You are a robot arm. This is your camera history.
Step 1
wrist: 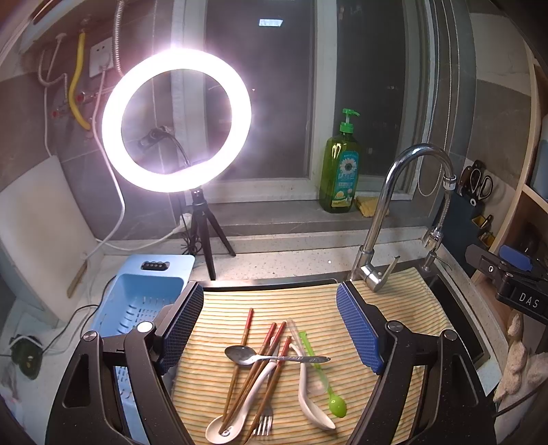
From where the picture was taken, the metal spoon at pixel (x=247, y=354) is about 289 millimeters away.
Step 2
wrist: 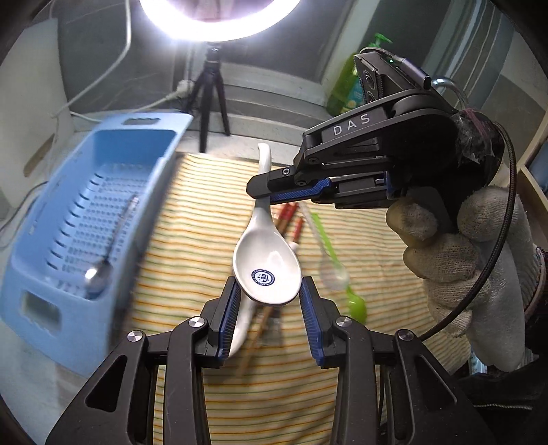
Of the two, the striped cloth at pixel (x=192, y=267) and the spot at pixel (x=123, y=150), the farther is the spot at pixel (x=123, y=150).
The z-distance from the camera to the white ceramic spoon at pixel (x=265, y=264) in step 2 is 121 millimeters.
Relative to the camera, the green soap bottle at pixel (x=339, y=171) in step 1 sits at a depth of 495 millimeters.
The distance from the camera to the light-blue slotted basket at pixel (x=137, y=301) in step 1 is 391 millimeters.
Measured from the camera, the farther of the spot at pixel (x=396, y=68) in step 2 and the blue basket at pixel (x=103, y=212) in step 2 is the blue basket at pixel (x=103, y=212) in step 2.
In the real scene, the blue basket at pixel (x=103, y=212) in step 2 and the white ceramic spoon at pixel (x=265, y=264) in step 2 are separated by 273 millimeters, point to point.
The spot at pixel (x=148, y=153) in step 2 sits 292 millimeters from the camera.
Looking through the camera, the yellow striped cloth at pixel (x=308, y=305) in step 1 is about 387 millimeters away.
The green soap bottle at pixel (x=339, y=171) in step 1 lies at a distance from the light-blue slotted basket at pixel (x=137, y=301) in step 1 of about 576 millimeters.
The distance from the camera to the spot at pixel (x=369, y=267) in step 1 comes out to 418 millimeters.
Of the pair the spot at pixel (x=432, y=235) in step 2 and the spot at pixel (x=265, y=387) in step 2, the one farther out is the spot at pixel (x=265, y=387) in step 2.
